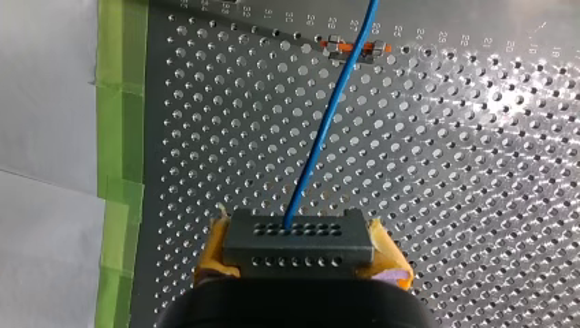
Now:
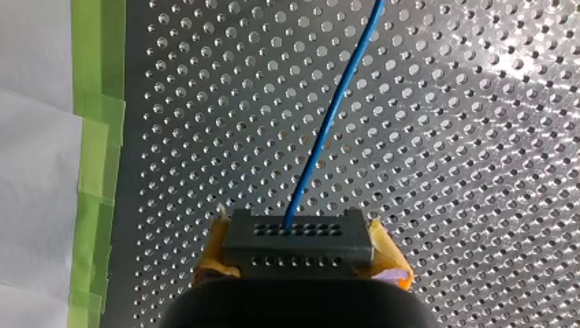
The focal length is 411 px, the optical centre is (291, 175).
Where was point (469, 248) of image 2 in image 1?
[471, 268]
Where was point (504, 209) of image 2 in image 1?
[499, 230]
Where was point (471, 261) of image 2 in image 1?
[473, 281]
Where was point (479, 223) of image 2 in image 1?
[477, 244]
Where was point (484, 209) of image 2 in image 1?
[481, 232]
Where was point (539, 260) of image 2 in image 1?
[538, 277]
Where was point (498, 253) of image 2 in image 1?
[498, 272]
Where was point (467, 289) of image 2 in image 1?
[472, 309]
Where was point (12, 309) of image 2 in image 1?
out of view
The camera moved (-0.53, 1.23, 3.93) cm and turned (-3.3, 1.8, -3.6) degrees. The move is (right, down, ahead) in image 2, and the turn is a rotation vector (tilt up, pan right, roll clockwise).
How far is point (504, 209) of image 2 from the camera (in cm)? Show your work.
In image 1: (499, 230)
Lens distortion: small
With the camera's turn undone = (499, 230) rotated by (3.3, -1.8, 3.6) degrees = (479, 218)
Disparity in x = 479 - 504 = -25 px
Pixels from centre = 479 - 291 = 188 px
Depth = (focal length * move right - pixels from centre * move ahead) / disparity = (411 * (-0.53) - 188 * 3.93) / (-25) = (-217.83 - 738.84) / (-25) = -956.67 / (-25) = 38.3 cm
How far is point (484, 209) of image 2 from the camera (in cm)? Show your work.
In image 1: (481, 232)
Lens distortion: small
With the camera's turn undone = (481, 232) rotated by (3.3, -1.8, 3.6) degrees = (461, 219)
Disparity in x = 461 - 484 = -23 px
Pixels from centre = 461 - 291 = 170 px
Depth = (focal length * move right - pixels from centre * move ahead) / disparity = (411 * (-0.53) - 170 * 3.93) / (-23) = (-217.83 - 668.1) / (-23) = -885.93 / (-23) = 38.5 cm
